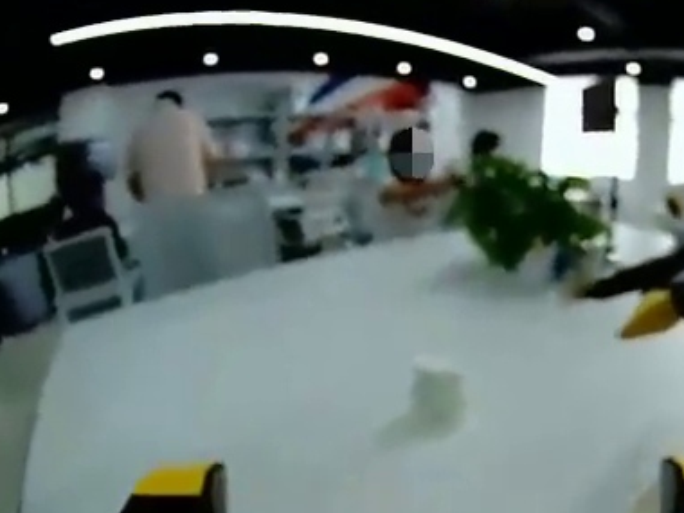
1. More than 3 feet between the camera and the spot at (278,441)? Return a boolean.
False
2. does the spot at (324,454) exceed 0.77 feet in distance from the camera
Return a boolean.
True
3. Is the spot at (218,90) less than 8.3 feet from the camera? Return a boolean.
False
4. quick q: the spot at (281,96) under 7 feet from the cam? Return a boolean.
False
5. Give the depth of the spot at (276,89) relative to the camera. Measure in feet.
16.5 feet.
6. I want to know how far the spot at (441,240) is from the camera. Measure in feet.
4.6 feet.
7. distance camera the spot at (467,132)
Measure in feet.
20.7 feet.
